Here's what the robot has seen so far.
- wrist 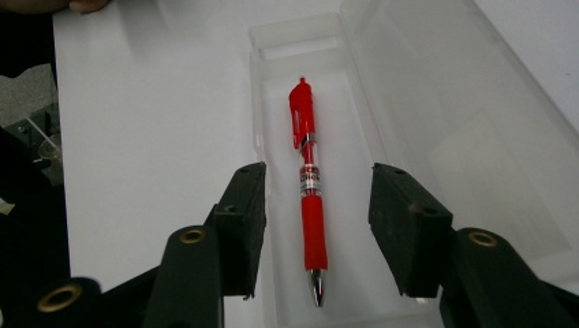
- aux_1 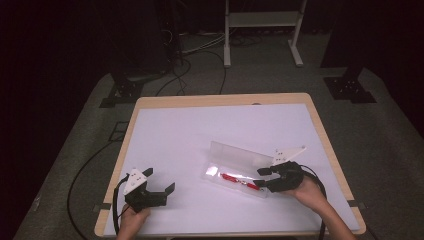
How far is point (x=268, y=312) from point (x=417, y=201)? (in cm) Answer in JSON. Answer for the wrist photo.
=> {"value_cm": 10.4}
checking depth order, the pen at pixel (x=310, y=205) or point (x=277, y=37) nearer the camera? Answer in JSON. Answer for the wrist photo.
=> {"value": "pen at pixel (x=310, y=205)"}
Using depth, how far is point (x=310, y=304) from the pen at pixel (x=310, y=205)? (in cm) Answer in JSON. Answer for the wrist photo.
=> {"value_cm": 4.8}
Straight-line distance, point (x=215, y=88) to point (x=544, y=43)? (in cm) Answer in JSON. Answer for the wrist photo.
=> {"value_cm": 24.4}
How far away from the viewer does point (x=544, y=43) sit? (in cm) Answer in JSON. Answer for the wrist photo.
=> {"value_cm": 21.2}
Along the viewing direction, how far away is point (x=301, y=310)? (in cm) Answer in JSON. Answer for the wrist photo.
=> {"value_cm": 14.4}
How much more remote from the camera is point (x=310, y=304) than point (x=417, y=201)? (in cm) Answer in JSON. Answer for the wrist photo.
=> {"value_cm": 7.0}
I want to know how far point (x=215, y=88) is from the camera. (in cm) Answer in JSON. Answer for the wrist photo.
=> {"value_cm": 23.3}
